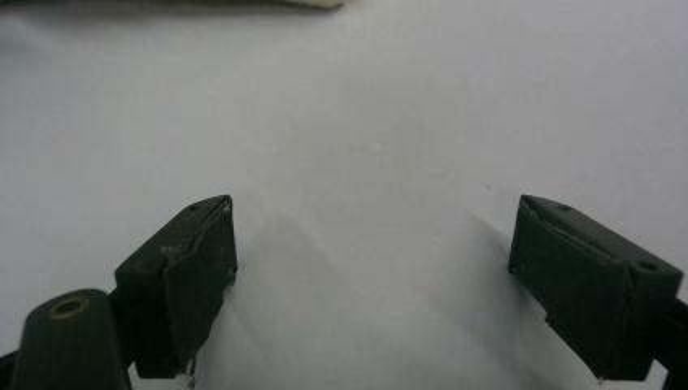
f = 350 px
Q: How far into the scene is pixel 610,221, counting from the camera?
A: Somewhere near 11.0 centimeters.
Q: From where this photo was taken, how far away is pixel 520,17?
A: Somewhere near 15.7 centimeters.
Q: i need the depth for pixel 96,119
A: About 13.2 centimeters from the camera.
Q: How far from the camera would you say pixel 150,353 is?
A: It's roughly 6.2 centimeters from the lens.
Q: Of pixel 513,195 and pixel 583,353, which one is farther from the camera?
A: Pixel 513,195 is the more distant one.
